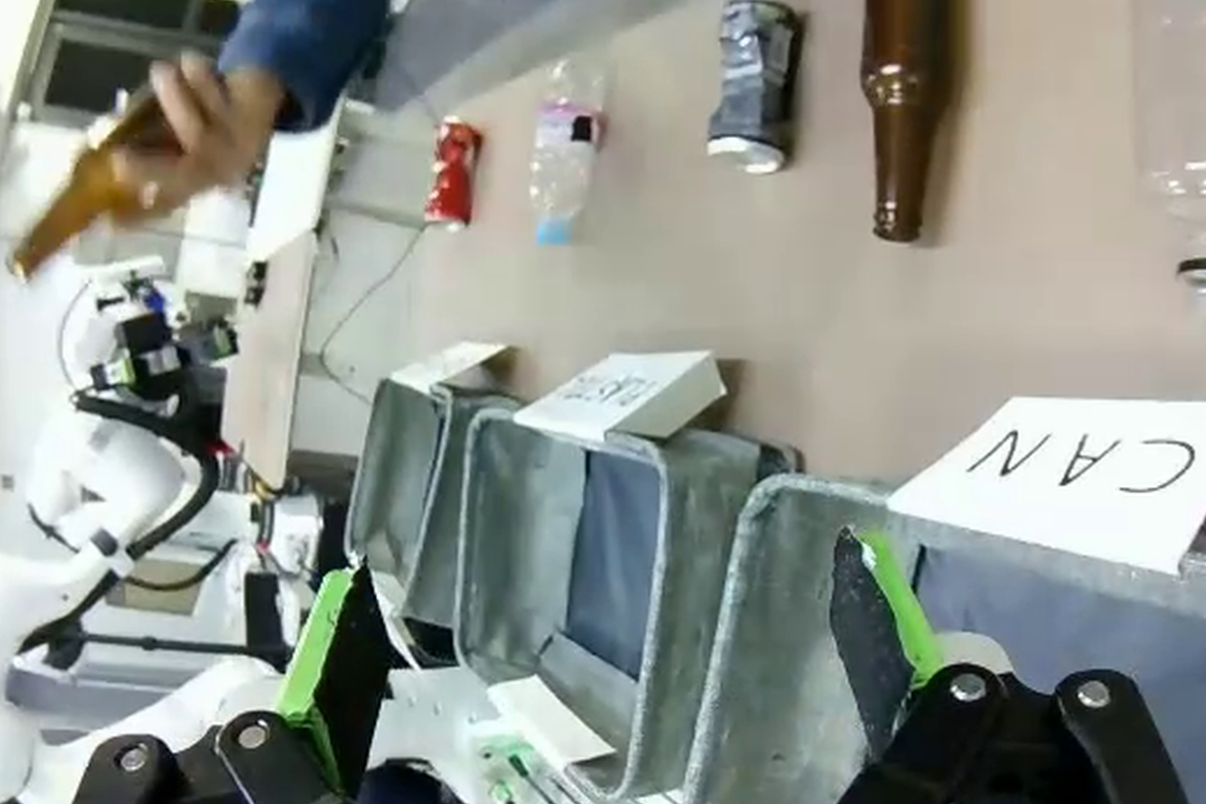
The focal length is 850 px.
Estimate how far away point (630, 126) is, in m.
0.72
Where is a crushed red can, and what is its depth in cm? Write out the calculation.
Location: (449, 205)
Edges: (446, 226), (461, 122)
Size in pixels = √((461 − 446)² + (226 − 122)²) = 105 px
True size ≈ 13.1 cm
Depth = focal length × true size ÷ size in pixels = 850 × 13.1 ÷ 105 = 106.0 cm
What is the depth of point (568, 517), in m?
0.70
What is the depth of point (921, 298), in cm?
43.6
